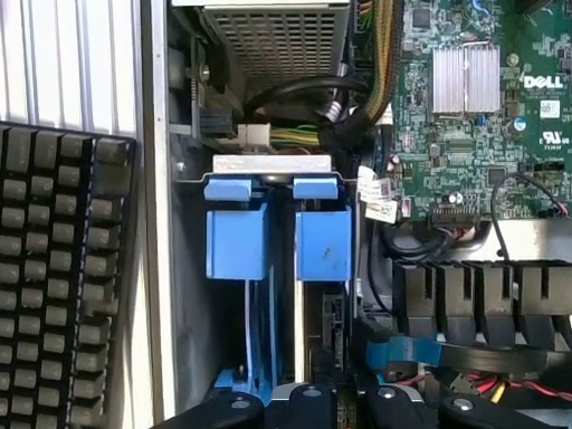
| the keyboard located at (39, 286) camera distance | 30.9 centimeters. |
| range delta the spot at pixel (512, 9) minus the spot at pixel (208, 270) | 12.1 centimeters. |
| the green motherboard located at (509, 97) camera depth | 29.2 centimeters. |
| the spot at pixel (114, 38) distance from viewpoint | 33.3 centimeters. |
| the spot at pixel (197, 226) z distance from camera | 18.7 centimeters. |
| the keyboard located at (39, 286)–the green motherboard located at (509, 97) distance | 34.8 centimeters. |
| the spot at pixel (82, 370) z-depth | 30.9 centimeters. |
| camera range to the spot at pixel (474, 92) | 28.5 centimeters. |
